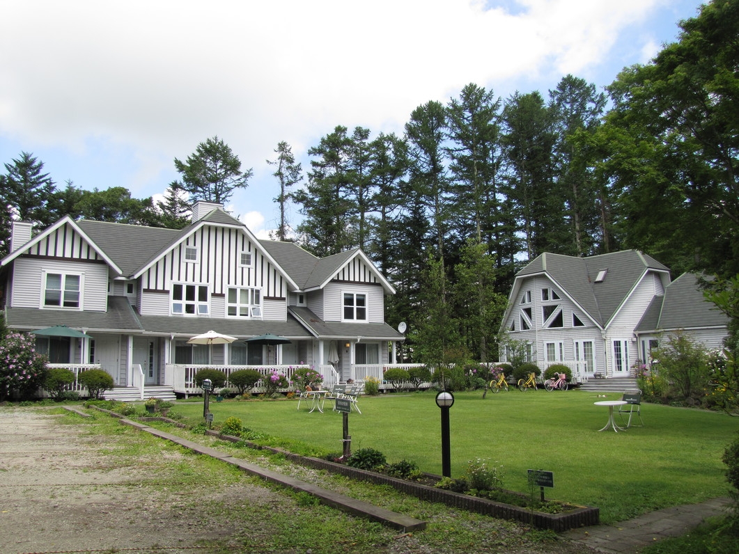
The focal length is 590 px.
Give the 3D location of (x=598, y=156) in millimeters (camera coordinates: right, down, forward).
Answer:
(5395, -2829, 13891)

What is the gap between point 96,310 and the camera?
85.8 ft

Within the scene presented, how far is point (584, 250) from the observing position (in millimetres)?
50062

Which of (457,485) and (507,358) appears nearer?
(457,485)

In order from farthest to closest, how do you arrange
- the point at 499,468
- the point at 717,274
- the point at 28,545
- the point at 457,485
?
1. the point at 717,274
2. the point at 499,468
3. the point at 457,485
4. the point at 28,545

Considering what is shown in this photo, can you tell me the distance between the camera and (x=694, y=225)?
41.8 ft

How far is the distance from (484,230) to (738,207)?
121 ft

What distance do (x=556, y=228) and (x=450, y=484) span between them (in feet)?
147

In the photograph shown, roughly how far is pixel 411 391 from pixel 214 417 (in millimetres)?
15854

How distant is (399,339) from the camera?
3198cm

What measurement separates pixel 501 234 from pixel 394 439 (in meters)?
39.4

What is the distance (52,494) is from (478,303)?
87.1ft

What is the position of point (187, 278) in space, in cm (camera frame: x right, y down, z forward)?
(-889, 5, 2875)

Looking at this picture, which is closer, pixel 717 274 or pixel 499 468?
pixel 499 468

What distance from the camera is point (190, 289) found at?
29.0 meters

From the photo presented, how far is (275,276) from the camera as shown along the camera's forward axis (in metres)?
31.5

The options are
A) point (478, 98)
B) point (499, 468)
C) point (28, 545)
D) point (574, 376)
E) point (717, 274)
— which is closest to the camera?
point (28, 545)

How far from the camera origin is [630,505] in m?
6.77

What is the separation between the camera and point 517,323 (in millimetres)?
41219

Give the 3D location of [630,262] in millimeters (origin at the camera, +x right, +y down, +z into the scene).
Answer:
(16698, -913, 37719)

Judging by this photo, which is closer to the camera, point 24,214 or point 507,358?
point 507,358

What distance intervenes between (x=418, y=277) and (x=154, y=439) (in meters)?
36.9

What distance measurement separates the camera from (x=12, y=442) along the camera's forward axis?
11883mm
